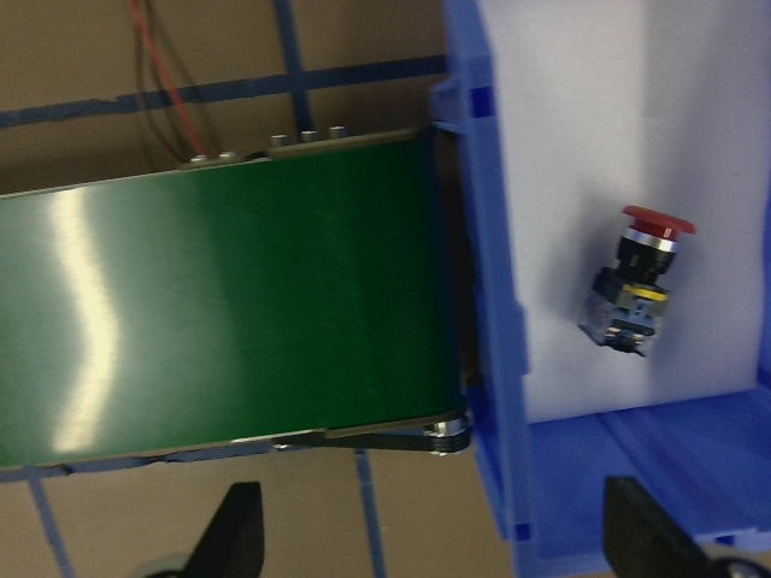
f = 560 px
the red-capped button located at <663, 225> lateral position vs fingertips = right 13.2cm
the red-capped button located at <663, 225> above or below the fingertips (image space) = above
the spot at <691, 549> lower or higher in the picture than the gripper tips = lower
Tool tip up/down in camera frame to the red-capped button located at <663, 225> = up
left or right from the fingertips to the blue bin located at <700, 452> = right
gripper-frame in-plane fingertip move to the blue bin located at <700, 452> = right 16.7cm and down 5.3cm
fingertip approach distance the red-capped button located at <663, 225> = 14.4cm
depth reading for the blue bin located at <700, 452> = 32.0cm
